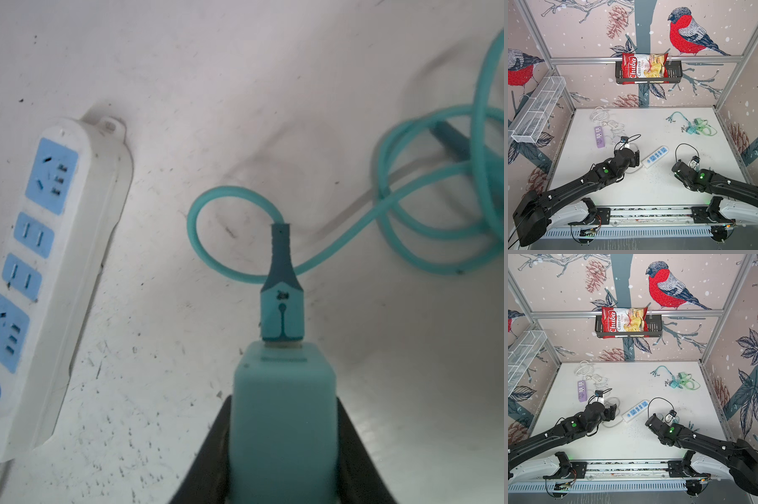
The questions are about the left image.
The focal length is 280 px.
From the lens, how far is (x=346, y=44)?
12.9 centimetres

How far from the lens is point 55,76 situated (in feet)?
0.712

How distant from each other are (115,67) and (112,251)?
0.367 ft

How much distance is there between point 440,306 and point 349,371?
47 millimetres

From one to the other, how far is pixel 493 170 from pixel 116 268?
20.0 cm

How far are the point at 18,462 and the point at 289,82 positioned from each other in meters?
0.295

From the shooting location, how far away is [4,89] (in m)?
0.242

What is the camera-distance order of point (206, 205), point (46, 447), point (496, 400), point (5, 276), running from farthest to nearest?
point (46, 447)
point (5, 276)
point (206, 205)
point (496, 400)

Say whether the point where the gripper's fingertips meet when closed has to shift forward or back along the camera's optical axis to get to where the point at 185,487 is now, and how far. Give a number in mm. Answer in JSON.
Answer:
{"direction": "back", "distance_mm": 32}

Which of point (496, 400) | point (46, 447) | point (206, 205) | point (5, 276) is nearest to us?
point (496, 400)

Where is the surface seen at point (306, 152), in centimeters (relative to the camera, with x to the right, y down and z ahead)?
(2.7, -4.5, 13.6)

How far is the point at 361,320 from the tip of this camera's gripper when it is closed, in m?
0.053

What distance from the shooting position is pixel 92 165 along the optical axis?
0.525ft

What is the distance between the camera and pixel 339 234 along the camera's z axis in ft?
0.420

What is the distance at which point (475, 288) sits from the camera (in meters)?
0.105

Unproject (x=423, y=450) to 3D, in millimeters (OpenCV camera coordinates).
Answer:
(72, 78, 112)

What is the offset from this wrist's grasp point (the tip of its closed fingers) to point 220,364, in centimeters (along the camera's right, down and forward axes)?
(-2.5, 0.6, 5.9)

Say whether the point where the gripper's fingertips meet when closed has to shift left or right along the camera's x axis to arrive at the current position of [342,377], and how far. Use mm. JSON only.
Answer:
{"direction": "right", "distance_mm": 32}

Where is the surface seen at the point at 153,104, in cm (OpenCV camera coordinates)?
(-5.8, -8.4, 17.8)

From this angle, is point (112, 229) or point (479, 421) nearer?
point (479, 421)

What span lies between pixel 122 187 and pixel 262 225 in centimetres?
9.2

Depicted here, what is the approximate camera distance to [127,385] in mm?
180

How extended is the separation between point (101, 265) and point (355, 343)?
0.159 metres

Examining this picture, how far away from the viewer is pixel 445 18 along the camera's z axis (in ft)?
0.364

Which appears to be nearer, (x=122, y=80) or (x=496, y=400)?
(x=496, y=400)

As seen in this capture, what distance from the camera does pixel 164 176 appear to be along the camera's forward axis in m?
0.173

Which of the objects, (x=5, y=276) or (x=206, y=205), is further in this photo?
(x=5, y=276)
